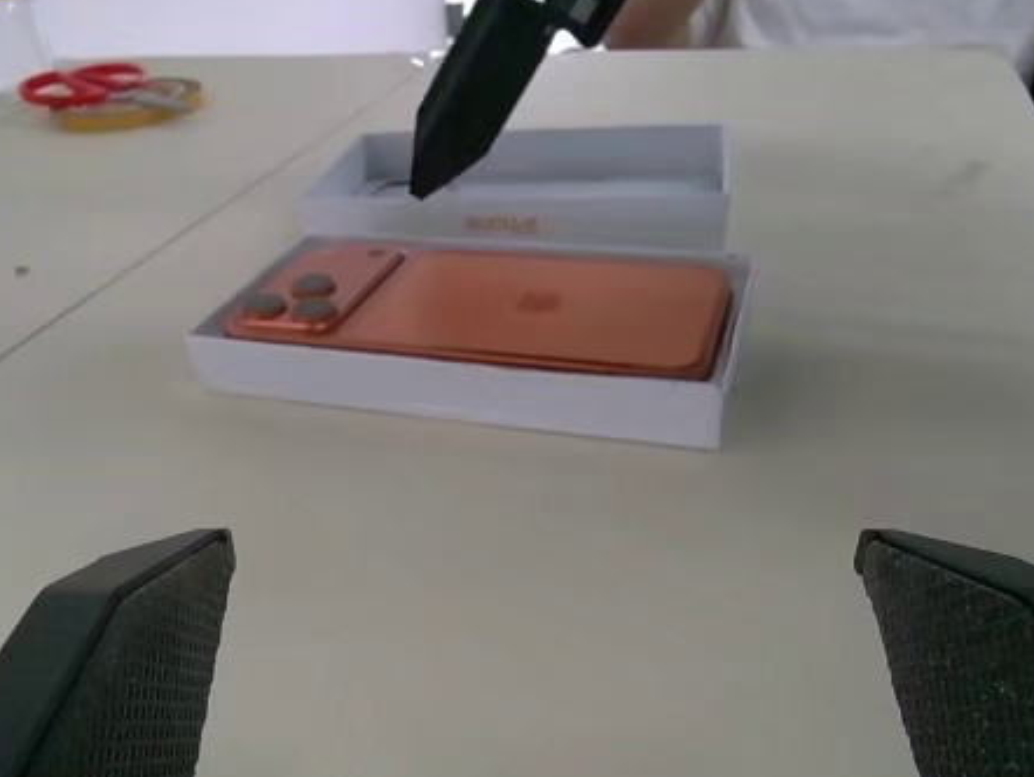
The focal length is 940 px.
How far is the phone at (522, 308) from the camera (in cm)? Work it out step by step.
Actual span ~ 16.0 cm
Opposite edges: (251, 290), (725, 322)
Span in the image = sqrt((725 - 251)**2 + (322 - 290)**2) = 475 px
Depth = focal length * actual span / span in the image = 940 * 16.0 / 475 = 31.7 cm
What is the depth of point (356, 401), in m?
0.292
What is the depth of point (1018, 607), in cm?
7.5
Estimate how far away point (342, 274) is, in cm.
32.6
